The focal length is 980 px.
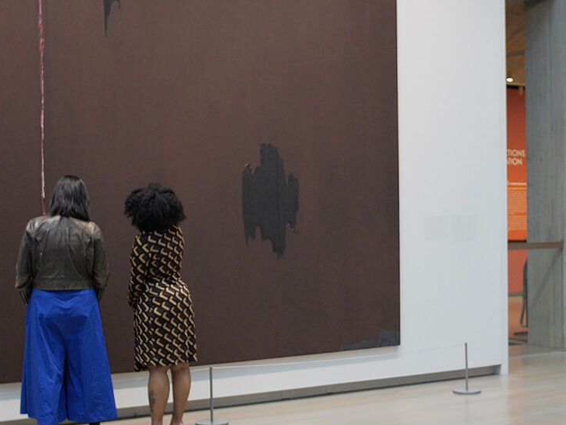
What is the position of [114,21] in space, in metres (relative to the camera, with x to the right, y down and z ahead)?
(-1.08, -1.24, 6.44)

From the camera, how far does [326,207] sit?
7.13 meters

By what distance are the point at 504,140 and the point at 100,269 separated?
3846 mm

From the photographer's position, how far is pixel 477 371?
7.88 metres

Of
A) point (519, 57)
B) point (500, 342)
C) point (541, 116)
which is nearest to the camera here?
point (500, 342)

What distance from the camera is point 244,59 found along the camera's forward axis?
6851 mm

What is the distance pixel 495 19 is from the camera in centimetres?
788

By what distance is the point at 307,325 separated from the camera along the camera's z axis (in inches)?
277

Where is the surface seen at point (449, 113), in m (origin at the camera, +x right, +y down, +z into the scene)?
(1.31, -0.77, 7.63)

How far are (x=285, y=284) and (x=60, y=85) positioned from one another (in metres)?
2.04

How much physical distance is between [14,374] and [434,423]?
2586 mm

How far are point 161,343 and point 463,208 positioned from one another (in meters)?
3.01

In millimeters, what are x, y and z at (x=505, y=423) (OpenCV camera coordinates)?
(1376, 1303, 5998)

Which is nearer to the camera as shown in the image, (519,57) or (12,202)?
(12,202)

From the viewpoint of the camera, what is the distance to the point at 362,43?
7.28 m

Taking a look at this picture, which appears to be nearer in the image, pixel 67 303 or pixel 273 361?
pixel 67 303

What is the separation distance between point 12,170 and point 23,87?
0.52 meters

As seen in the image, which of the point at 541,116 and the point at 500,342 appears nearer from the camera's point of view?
the point at 500,342

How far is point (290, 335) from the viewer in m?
6.98

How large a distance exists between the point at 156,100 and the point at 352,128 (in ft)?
4.94

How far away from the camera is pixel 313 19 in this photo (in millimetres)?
7134

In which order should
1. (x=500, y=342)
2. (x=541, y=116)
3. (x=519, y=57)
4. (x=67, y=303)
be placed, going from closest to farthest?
(x=67, y=303) → (x=500, y=342) → (x=541, y=116) → (x=519, y=57)

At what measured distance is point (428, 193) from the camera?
755cm
